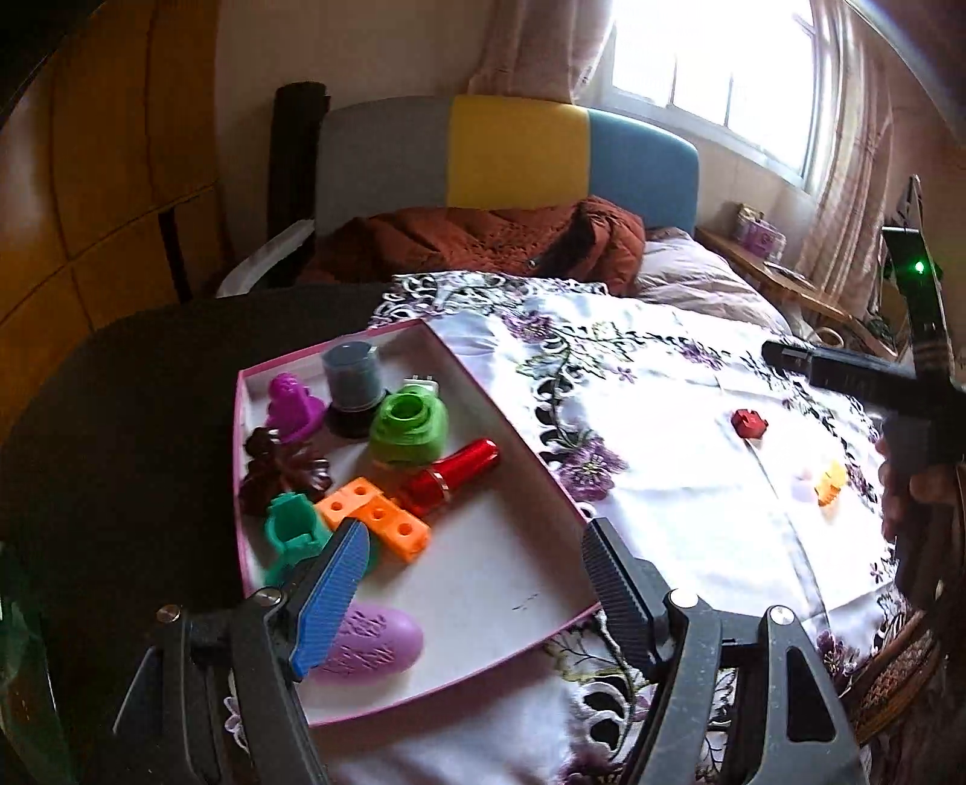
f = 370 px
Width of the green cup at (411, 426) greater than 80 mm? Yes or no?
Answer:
no
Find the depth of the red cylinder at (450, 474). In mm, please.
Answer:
230 mm
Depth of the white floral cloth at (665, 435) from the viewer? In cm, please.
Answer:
30.4 cm
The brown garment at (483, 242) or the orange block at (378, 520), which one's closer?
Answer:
the orange block
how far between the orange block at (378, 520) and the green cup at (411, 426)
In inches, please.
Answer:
2.5 in
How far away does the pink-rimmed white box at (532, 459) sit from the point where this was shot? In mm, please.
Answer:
237 mm
